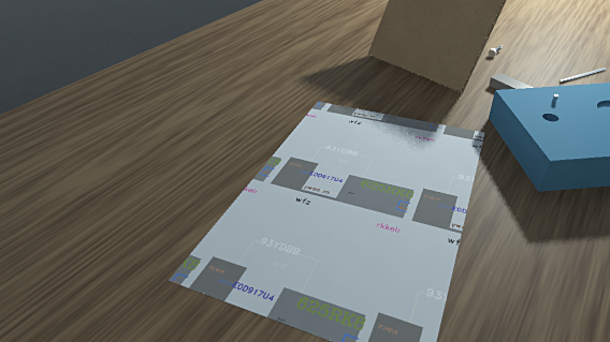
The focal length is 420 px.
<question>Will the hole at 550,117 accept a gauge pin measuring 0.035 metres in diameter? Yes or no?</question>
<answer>No</answer>
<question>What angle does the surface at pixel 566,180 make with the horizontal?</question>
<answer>Roughly 90 deg</answer>
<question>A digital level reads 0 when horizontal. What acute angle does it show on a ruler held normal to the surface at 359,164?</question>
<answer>Roughly 90 deg</answer>
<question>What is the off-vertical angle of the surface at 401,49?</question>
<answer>Roughly 31 deg</answer>
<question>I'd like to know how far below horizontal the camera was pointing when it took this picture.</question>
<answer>Roughly 40 deg</answer>
